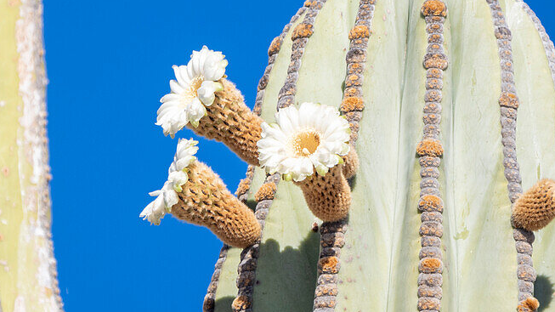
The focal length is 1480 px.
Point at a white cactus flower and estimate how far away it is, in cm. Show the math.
Position in the image: (304, 141)
Opposite edges: (258, 157), (348, 126)
Span in pixels = √((348 - 258)² + (157 - 126)²) = 95 px
Actual span ≈ 7.0 cm
Distance = focal length · actual span / span in pixels = 1480 · 7.0 / 95 = 109.1 cm
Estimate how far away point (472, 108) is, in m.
1.249
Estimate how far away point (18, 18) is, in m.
1.193
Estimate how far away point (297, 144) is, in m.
1.103
